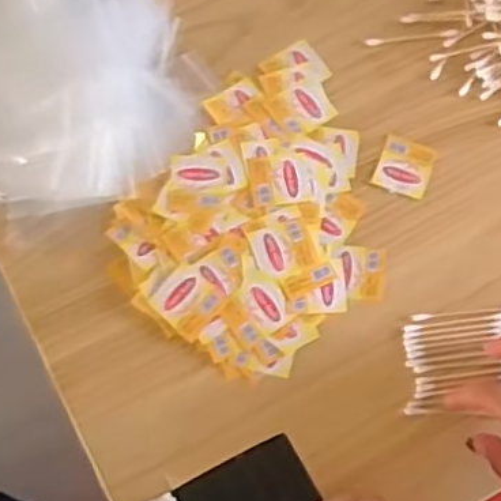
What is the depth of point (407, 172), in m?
0.576
